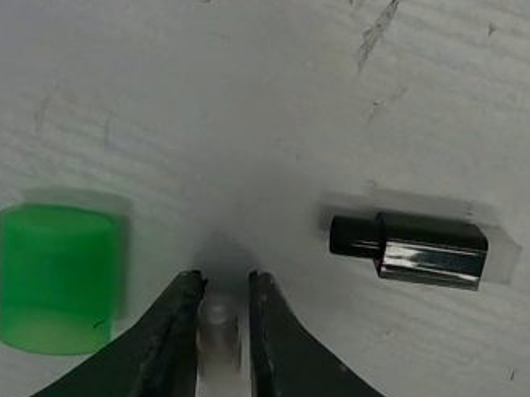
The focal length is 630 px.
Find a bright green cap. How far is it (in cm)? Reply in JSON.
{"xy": [60, 258], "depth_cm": 13.8}
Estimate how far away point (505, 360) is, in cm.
15.6
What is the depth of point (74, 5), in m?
0.133
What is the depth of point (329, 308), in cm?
15.2
